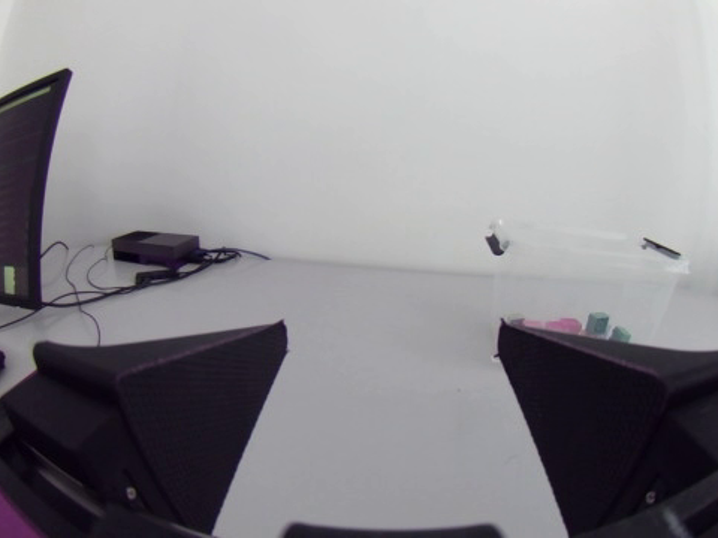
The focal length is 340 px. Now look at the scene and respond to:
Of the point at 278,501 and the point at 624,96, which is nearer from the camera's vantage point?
the point at 278,501

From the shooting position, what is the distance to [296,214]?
81.1 centimetres

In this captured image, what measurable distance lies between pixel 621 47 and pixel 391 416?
100.5 cm

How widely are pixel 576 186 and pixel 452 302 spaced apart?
1.471 feet

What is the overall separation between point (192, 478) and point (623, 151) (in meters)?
0.986

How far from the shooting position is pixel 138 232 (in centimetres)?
81.7

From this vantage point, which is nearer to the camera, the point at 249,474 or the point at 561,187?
the point at 249,474

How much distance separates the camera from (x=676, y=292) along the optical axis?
65.5 cm

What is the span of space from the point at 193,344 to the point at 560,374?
0.085 m

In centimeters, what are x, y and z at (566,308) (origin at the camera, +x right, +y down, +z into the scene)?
(25.2, 5.3, 36.0)

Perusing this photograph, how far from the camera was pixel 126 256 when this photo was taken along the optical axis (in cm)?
74.8

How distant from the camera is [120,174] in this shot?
842 millimetres

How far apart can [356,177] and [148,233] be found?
600 mm

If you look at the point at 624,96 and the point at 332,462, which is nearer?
the point at 332,462

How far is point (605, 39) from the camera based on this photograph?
549mm

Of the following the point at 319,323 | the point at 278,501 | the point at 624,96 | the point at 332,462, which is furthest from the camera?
the point at 624,96

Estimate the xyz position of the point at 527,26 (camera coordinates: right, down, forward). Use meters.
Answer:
(0.392, -0.581, 0.583)

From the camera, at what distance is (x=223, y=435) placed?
7.2cm

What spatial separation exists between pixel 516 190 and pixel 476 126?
180 mm

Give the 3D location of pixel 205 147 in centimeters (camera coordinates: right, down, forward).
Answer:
(-40.9, -30.9, 78.5)

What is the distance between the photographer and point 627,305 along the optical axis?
13.15 inches

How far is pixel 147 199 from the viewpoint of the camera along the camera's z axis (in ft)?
2.801

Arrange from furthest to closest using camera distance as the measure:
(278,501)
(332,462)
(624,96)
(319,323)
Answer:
(624,96) → (319,323) → (332,462) → (278,501)
